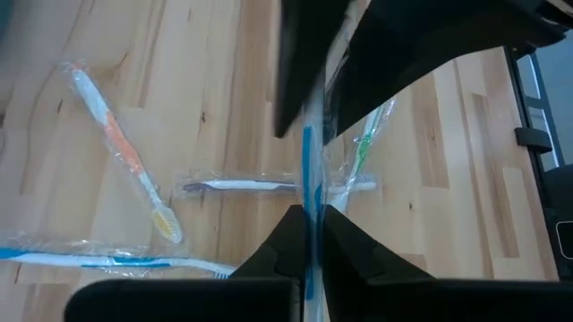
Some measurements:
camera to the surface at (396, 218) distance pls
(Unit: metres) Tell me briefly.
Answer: The camera sees the surface at (396, 218) at a depth of 0.302 m.
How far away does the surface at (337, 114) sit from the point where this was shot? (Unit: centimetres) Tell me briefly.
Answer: The estimated depth of the surface at (337, 114) from the camera is 10.9 cm.
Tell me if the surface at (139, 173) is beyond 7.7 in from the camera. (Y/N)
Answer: Y
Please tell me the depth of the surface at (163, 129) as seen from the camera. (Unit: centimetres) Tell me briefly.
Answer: In camera coordinates, the surface at (163, 129) has a depth of 26.2 cm.
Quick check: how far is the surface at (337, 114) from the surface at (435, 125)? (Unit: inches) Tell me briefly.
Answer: A string stretched from the surface at (337, 114) to the surface at (435, 125) would measure 11.6 in.
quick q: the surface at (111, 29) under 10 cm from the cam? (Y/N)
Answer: N
